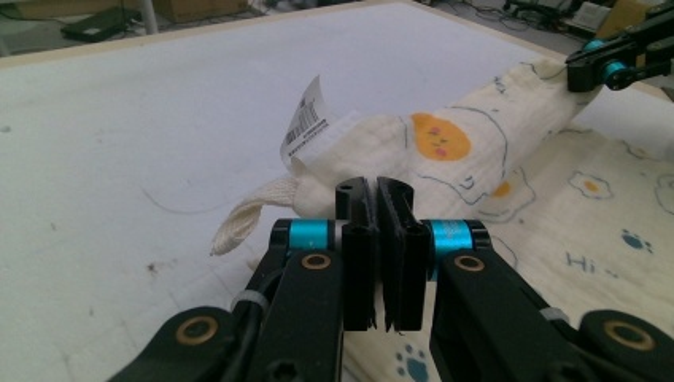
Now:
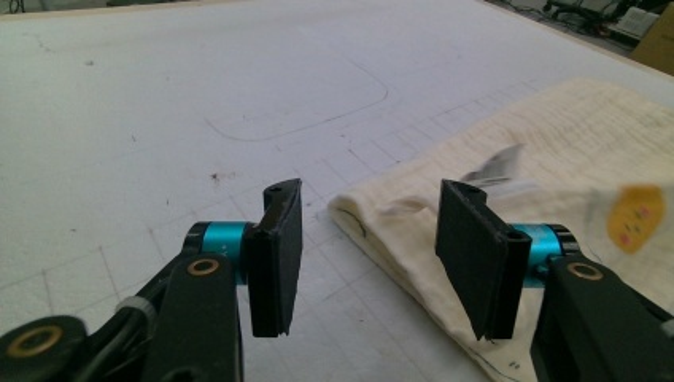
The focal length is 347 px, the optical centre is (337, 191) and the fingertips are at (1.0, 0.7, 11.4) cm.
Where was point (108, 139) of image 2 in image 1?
[21, 231]
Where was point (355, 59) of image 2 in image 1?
[314, 95]
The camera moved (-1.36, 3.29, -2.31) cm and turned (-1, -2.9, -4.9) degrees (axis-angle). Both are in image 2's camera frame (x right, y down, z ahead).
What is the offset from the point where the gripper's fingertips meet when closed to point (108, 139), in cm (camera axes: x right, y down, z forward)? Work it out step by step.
Match in image 1: (21, 231)
Lens distortion: small
Without the rotation = (21, 231) rotated by (1, 2.9, 4.9) degrees = (50, 198)
Shift in y = 198 − 139 = 59 px
Pixels from centre = 198 − 191 = 7 px
Depth = (focal length × move down − pixels from centre × move ahead) ÷ shift = (347 × 3.29 − 7 × (-2.31)) ÷ 59 = (1141.63 − (-16.17)) ÷ 59 = 1157.8 ÷ 59 = 19.6 cm
Right of the camera = (x − centre x) × depth ÷ focal length = (108 − 337) × 19.6 ÷ 347 = -12.9 cm
Down from the camera = (y − centre y) × depth ÷ focal length = (139 − 191) × 19.6 ÷ 347 = -2.9 cm
From the fingertips = (right, down, depth) − fingertips = (-12.9, -2.9, 19.6) − (1.0, 0.7, 11.4) = (-13.9, -3.6, 8.2) cm
If I closed now, would that point be between the fingertips? no
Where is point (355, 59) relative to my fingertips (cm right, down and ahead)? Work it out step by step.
Match in image 1: (314, 95)
Lens distortion: small
Without the rotation = (314, 95) rotated by (1, 2.9, 4.9) degrees = (340, 88)
Shift in y = 88 − 59 = 29 px
Pixels from centre = 88 − 191 = -103 px
Depth = (focal length × move down − pixels from centre × move ahead) ÷ shift = (347 × 3.29 − (-103) × (-2.31)) ÷ 29 = (1141.63 − 237.93) ÷ 29 = 903.7 ÷ 29 = 31.2 cm
Right of the camera = (x − centre x) × depth ÷ focal length = (355 − 337) × 31.2 ÷ 347 = 1.6 cm
Down from the camera = (y − centre y) × depth ÷ focal length = (59 − 191) × 31.2 ÷ 347 = -11.9 cm
From the fingertips = (right, down, depth) − fingertips = (1.6, -11.9, 31.2) − (1.0, 0.7, 11.4) = (0.6, -12.6, 19.8) cm
If I closed now, would that point be between the fingertips? no
